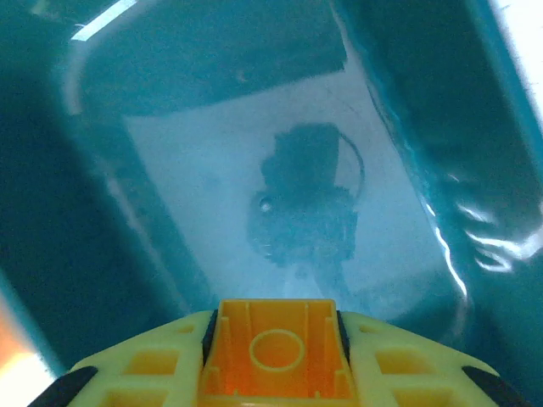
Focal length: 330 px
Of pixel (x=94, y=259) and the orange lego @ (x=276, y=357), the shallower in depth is the orange lego @ (x=276, y=357).
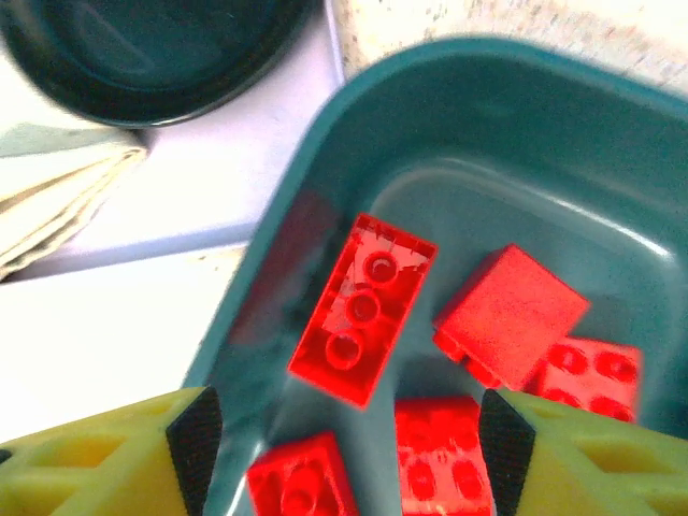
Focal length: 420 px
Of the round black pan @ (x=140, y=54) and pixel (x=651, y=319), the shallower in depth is pixel (x=651, y=319).
